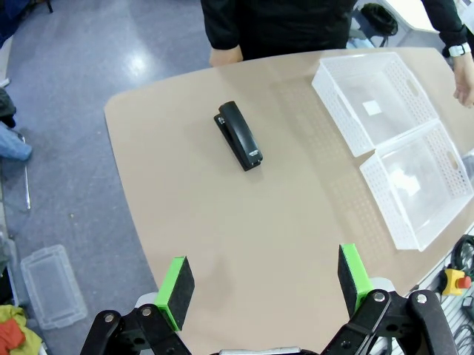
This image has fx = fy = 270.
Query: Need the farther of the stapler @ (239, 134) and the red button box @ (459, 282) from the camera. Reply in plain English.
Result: Of the stapler @ (239, 134) and the red button box @ (459, 282), the one with the larger depth is the red button box.
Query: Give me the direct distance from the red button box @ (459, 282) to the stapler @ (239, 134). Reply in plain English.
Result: The distance of the red button box @ (459, 282) from the stapler @ (239, 134) is about 760 mm.
